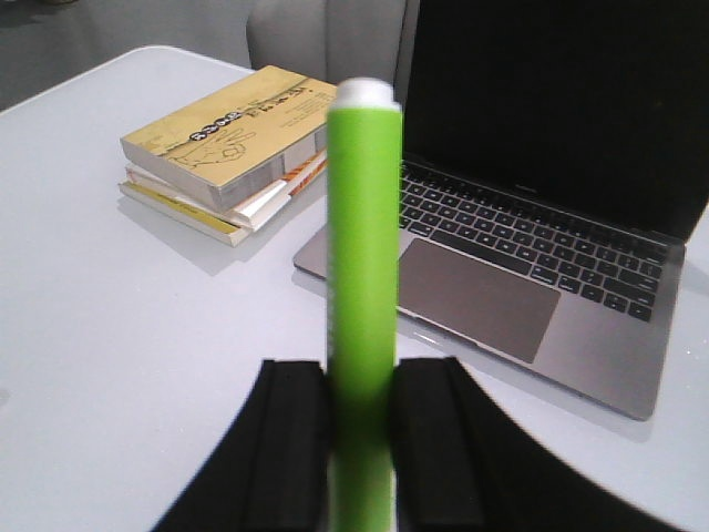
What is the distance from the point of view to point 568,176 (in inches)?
21.02

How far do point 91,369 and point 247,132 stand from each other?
25.8 centimetres

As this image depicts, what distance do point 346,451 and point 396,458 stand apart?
16 millimetres

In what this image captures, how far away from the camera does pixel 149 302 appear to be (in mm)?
466

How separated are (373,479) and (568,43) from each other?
47.3cm

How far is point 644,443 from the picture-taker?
0.375 meters

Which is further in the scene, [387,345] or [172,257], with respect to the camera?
[172,257]

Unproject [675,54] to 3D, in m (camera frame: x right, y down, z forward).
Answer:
(0.263, -0.161, 0.445)

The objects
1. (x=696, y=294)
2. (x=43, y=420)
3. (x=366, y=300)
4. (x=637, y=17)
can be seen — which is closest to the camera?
(x=366, y=300)

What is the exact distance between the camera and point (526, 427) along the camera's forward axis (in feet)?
1.258

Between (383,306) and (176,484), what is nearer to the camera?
(383,306)

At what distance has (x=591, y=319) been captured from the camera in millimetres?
442

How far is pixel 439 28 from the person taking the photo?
532mm

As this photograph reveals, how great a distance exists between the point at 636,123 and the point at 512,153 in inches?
4.43

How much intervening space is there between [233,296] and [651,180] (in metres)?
0.389

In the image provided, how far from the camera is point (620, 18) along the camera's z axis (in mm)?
453

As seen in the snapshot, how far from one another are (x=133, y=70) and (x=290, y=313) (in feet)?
1.712

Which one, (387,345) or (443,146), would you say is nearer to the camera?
(387,345)

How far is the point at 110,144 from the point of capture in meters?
0.645

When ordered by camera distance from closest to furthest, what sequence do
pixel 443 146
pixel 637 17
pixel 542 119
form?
1. pixel 637 17
2. pixel 542 119
3. pixel 443 146

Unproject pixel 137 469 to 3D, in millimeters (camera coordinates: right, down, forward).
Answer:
(-139, 141, 360)

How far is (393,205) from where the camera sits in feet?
0.329

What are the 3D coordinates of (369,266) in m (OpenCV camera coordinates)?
(0.003, 0.002, 0.100)
